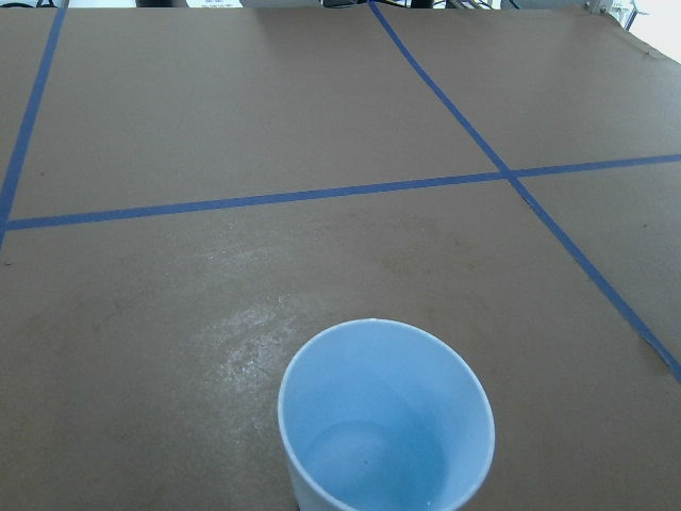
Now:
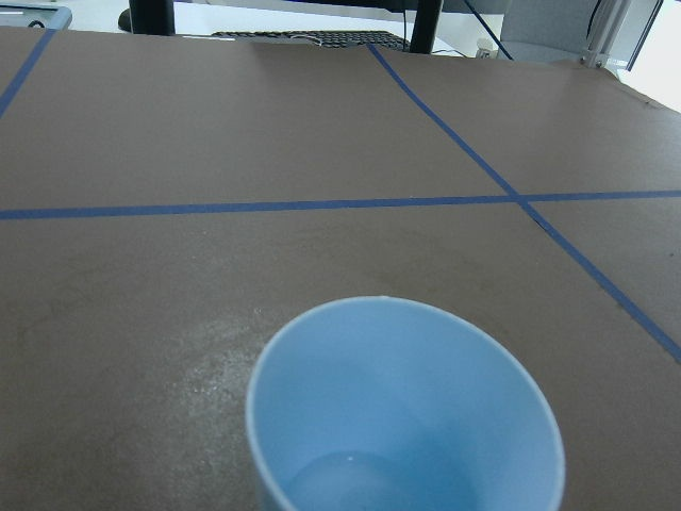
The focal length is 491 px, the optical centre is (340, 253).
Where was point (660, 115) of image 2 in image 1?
[658, 67]
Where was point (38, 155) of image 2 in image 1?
[77, 157]
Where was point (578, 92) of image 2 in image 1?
[578, 45]
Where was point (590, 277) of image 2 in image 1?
[566, 252]
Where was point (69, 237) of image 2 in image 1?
[119, 239]
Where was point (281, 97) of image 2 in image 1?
[288, 74]
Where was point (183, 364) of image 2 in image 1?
[226, 349]
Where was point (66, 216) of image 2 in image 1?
[112, 218]
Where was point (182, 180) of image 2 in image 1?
[206, 174]
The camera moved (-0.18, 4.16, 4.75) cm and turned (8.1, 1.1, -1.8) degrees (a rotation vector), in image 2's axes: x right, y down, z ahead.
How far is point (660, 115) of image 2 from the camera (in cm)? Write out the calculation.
Match in image 1: (658, 67)
Lens distortion: small
Without the rotation = (658, 67) rotated by (-8.1, -1.1, 1.8) degrees = (637, 154)
Disparity in y = 154 - 115 = 39 px
Pixels from centre = 154 - 253 = -99 px
Depth = (focal length * move down - pixels from centre * move ahead) / disparity = (491 * 4.16 - (-99) * 4.75) / 39 = (2042.56 - (-470.25)) / 39 = 2512.81 / 39 = 64.4 cm
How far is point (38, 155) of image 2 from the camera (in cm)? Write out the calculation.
Match in image 1: (77, 157)
Lens distortion: small
Without the rotation = (77, 157) rotated by (-8.1, -1.1, 1.8) degrees = (72, 219)
Disparity in y = 219 - 155 = 64 px
Pixels from centre = 219 - 253 = -34 px
Depth = (focal length * move down - pixels from centre * move ahead) / disparity = (491 * 4.16 - (-34) * 4.75) / 64 = (2042.56 - (-161.5)) / 64 = 2204.06 / 64 = 34.4 cm
